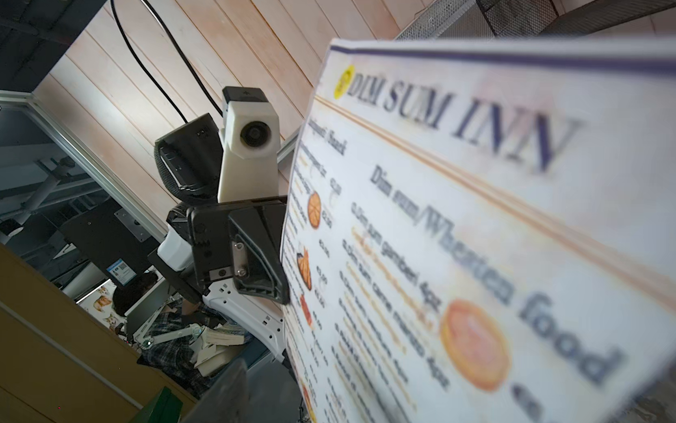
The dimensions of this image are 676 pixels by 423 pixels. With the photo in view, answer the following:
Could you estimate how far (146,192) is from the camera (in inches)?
31.59

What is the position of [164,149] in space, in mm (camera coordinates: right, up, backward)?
(-148, 49, -237)

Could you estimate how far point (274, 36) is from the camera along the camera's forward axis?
68.5 centimetres

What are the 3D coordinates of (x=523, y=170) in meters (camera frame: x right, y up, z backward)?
(0.030, 0.006, -0.044)

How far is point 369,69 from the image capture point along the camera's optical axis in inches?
2.90

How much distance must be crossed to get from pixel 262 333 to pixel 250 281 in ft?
1.206

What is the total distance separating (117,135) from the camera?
758 mm

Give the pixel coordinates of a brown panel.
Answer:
(30, 338)

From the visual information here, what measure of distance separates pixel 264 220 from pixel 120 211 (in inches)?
37.05

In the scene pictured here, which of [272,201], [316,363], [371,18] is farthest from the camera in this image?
[371,18]

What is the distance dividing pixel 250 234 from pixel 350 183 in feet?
0.409

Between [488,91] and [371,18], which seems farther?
[371,18]

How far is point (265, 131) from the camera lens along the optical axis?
0.189 m

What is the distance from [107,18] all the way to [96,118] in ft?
0.764

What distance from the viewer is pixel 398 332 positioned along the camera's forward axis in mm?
75

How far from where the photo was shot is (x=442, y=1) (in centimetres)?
56.0

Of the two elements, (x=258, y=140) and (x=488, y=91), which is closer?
(x=488, y=91)

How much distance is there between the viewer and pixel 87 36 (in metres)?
0.692
